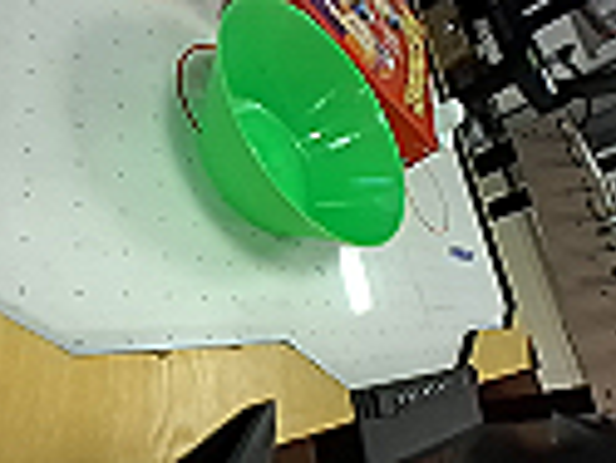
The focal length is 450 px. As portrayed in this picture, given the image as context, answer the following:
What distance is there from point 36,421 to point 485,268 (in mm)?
661

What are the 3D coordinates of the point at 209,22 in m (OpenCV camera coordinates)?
(-0.088, -0.189, 0.411)

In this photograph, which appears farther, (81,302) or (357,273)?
(357,273)

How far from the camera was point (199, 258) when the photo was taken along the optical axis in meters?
0.308

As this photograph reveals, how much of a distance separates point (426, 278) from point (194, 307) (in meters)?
0.340

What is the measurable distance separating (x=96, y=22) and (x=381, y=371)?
360 mm

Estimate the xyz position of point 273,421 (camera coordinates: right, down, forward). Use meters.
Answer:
(-0.009, 0.050, 0.120)

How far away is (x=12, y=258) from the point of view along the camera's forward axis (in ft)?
0.747

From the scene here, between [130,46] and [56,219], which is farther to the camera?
[130,46]

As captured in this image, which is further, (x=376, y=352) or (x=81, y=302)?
(x=376, y=352)

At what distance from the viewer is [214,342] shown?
0.293 meters

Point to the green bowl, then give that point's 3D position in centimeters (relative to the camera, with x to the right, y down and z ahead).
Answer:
(308, 140), at (0.1, -8.9, 43.7)

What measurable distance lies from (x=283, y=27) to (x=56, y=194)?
0.223 metres

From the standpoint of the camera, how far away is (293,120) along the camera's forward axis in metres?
0.432

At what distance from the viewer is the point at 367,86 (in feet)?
1.376

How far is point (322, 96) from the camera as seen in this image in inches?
16.60

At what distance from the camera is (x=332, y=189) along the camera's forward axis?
0.424 m

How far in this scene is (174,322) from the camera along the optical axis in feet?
0.913
